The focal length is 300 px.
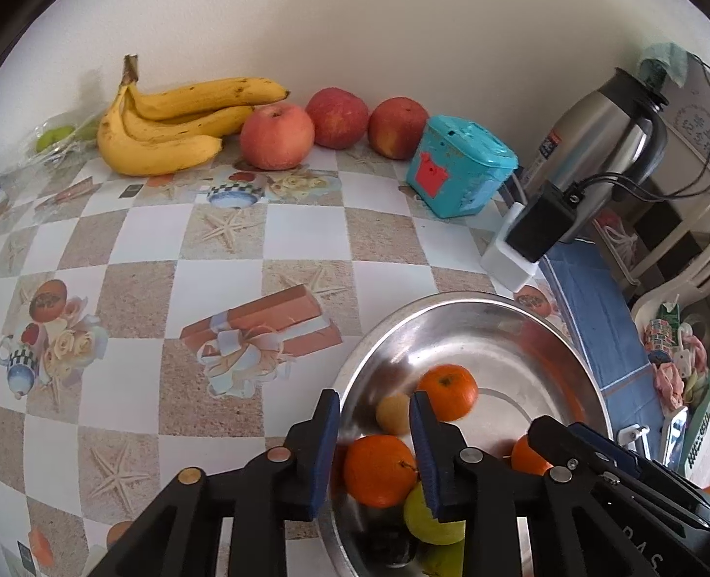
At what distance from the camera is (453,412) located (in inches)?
6.32

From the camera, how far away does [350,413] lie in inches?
5.83

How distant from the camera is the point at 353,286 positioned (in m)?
0.216

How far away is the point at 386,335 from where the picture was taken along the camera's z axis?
16.5 cm

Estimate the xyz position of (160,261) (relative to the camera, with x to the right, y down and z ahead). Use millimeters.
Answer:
(-147, -24, 192)

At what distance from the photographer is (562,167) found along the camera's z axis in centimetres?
29.9

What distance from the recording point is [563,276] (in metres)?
0.299

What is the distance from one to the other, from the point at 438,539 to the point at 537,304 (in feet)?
0.792

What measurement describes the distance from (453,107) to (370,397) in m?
0.411

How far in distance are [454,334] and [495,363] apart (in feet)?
0.145

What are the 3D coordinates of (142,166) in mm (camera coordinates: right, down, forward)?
(-209, -126, 224)

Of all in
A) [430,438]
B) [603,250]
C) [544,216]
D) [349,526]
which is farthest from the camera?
[603,250]

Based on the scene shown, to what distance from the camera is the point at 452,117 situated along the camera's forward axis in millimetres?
253

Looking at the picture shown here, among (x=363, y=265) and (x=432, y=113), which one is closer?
(x=363, y=265)

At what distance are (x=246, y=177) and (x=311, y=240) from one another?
0.337 feet

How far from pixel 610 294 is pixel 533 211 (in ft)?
0.831

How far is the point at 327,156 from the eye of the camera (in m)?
0.312

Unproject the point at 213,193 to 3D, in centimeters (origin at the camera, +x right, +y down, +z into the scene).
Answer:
(-12.6, -8.8, 24.0)

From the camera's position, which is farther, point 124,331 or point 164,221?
point 164,221

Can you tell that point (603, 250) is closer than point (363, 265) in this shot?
No

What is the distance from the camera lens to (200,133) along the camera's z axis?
0.251m

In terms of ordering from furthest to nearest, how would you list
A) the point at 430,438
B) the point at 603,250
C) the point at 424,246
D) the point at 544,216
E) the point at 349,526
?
the point at 603,250 → the point at 424,246 → the point at 544,216 → the point at 349,526 → the point at 430,438

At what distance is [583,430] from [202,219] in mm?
308
